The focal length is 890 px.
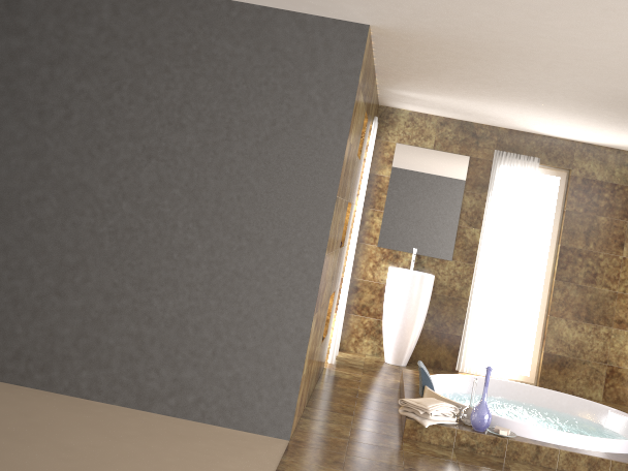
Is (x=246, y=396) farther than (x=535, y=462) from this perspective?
No

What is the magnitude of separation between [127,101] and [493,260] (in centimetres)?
477

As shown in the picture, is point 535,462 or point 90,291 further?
point 535,462

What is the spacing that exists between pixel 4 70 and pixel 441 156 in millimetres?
4805

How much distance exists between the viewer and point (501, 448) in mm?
5962

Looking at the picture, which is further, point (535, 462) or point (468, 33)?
point (535, 462)

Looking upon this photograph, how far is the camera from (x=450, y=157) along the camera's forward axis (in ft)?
29.9

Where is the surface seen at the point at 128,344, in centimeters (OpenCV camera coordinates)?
(-108, 62, 553)

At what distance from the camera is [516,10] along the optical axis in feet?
14.3

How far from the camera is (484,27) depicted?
15.9ft

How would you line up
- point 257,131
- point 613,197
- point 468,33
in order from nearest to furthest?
point 468,33
point 257,131
point 613,197

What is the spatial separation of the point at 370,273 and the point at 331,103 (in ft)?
13.2

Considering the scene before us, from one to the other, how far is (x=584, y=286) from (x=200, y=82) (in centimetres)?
514

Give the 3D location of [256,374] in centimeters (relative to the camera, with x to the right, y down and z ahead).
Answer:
(-33, 79, 546)

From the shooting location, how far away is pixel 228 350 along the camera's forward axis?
5478 mm

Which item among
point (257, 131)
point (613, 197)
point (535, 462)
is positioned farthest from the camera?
point (613, 197)

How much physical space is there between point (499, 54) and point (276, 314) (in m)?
2.11

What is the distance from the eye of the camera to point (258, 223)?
5451 mm

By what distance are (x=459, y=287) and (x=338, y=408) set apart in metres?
2.98

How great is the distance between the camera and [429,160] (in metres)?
9.14

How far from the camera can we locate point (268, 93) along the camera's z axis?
214 inches

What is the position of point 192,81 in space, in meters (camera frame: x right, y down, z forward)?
(-0.75, -0.95, 5.47)

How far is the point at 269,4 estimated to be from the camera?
5361 millimetres
